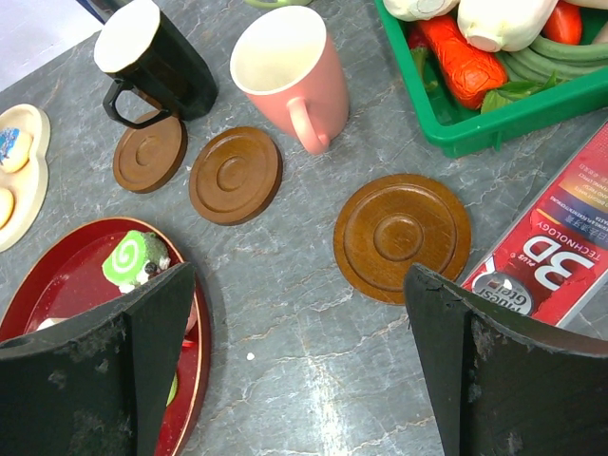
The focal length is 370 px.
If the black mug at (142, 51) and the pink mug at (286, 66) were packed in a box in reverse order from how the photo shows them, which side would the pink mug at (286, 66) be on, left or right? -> left
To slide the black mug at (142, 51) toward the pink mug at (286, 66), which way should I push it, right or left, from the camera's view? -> right
